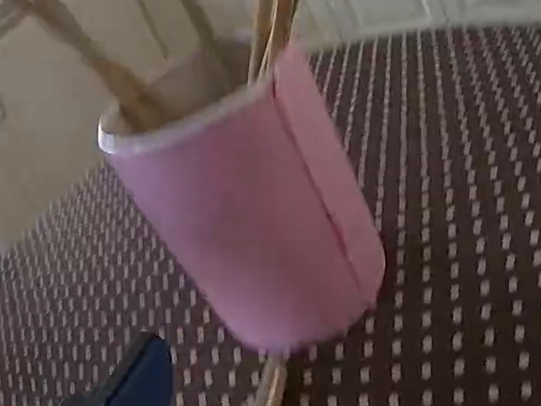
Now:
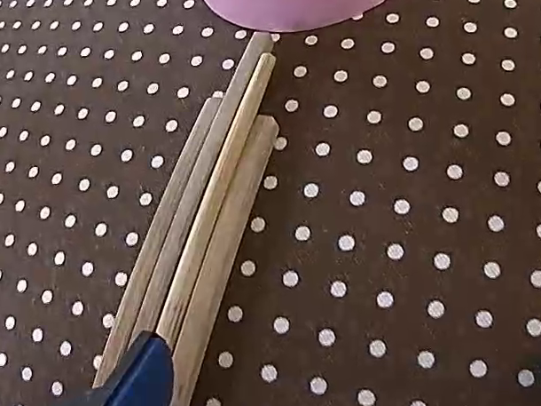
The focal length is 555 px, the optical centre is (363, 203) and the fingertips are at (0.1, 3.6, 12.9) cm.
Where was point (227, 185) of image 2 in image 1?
out of view
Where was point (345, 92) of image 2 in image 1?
[341, 389]
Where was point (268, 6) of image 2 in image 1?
[277, 332]
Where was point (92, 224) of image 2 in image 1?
out of view
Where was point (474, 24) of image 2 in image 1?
[429, 318]
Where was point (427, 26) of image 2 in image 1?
[395, 329]
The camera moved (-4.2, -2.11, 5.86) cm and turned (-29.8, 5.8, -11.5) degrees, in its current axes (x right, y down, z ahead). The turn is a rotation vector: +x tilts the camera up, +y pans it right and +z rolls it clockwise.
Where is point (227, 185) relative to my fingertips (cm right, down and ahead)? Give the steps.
Same point in image 1: out of view, so can't triangulate
Estimated depth ≈ 15.6 cm
Right of the camera = (x - centre x) × depth / focal length = (227 - 363) × 15.6 / 555 = -3.8 cm
Down from the camera = (y - centre y) × depth / focal length = (185 - 203) × 15.6 / 555 = -0.5 cm
Offset = (right, down, depth) - fingertips = (-3.8, -0.5, 15.6) - (0.1, 3.6, 12.9) = (-3.9, -4.1, 2.7) cm
Between the fingers? no
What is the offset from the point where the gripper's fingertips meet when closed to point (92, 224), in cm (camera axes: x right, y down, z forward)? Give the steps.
Same point in image 1: out of view, so can't triangulate
Estimated depth ≈ 16.2 cm
Right of the camera ≈ -8.7 cm
Down from the camera ≈ 0.7 cm
Offset = (right, down, depth) - fingertips = (-8.7, 0.7, 16.2) - (0.1, 3.6, 12.9) = (-8.8, -2.9, 3.3) cm
Between the fingers? no
